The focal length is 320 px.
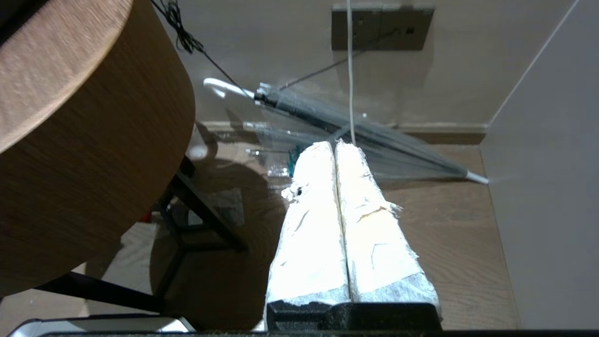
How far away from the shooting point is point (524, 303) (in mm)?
620

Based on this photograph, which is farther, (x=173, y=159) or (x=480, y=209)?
(x=480, y=209)

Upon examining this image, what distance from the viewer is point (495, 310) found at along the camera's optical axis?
0.654 meters

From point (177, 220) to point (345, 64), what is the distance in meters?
0.540

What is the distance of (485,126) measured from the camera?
0.786m

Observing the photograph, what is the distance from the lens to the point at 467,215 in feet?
2.454

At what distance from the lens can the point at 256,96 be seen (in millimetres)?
707

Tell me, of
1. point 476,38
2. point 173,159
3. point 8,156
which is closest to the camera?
point 8,156

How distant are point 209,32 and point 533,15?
1.885 feet

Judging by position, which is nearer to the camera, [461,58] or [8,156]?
[8,156]

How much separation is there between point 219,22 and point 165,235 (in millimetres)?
514

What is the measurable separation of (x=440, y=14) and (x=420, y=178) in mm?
389

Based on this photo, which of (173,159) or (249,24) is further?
(249,24)

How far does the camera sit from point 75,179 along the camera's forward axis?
26.0cm

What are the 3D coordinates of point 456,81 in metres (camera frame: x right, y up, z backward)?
(0.337, 0.187, -0.668)

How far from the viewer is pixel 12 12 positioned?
29.1 cm

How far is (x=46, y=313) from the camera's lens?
2.317 feet

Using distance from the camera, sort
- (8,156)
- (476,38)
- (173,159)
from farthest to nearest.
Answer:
(476,38), (173,159), (8,156)

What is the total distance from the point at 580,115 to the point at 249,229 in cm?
67.7

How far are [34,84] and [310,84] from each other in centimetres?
53.4

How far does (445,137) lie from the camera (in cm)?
83.0

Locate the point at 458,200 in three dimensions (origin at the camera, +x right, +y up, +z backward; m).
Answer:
(0.391, -0.079, -0.767)

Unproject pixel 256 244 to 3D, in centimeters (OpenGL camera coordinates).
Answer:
(-10.3, -18.3, -75.6)
